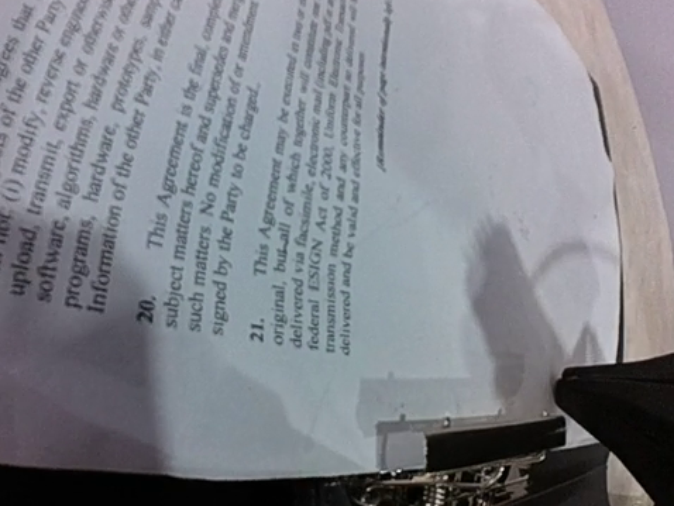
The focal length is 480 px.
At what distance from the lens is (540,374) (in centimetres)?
16.4

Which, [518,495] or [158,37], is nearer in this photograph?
[158,37]

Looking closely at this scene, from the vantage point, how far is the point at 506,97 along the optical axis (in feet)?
0.565

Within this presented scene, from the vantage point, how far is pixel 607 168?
9.97 inches

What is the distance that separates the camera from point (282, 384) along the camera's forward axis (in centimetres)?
9.1

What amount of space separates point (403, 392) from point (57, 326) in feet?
0.262

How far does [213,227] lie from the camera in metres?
0.086

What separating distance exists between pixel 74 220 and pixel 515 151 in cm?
15.3

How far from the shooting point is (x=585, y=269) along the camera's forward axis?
0.206 metres

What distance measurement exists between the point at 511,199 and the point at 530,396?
0.232 feet

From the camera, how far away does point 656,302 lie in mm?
325

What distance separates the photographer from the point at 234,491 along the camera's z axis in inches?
3.23

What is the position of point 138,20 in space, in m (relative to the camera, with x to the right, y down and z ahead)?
(-0.038, -0.045, 0.080)

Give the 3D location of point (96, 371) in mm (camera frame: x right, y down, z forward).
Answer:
(-38, 19, 67)

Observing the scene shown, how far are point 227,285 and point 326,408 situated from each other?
0.034 m

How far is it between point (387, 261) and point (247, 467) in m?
0.057

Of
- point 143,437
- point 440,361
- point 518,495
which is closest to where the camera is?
point 143,437

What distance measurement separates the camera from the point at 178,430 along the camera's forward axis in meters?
0.075

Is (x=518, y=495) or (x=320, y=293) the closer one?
(x=320, y=293)

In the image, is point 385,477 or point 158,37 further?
point 385,477

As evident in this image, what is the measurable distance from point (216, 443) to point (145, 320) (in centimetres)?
2.6

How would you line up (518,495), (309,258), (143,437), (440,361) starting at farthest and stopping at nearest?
1. (518,495)
2. (440,361)
3. (309,258)
4. (143,437)

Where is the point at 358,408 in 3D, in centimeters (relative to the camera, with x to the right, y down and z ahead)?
(0.5, 3.4, 10.2)
